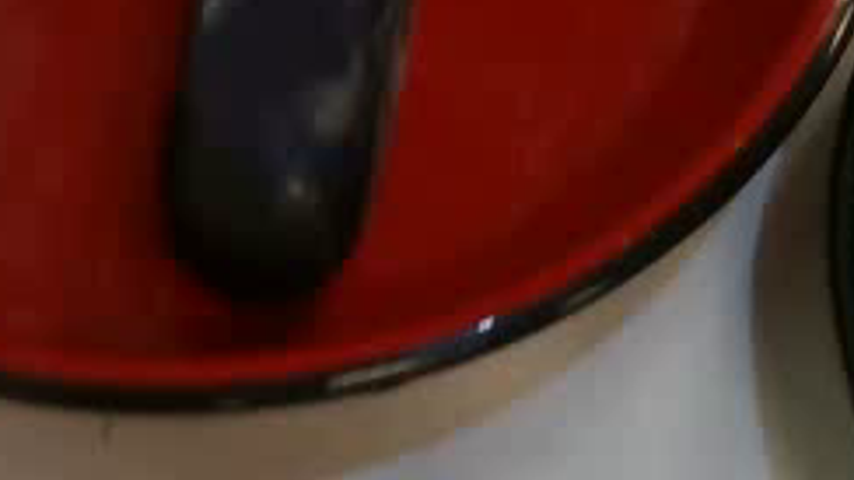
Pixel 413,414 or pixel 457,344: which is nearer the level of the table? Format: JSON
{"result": "pixel 413,414"}
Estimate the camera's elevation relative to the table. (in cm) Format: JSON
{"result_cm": 32.9}
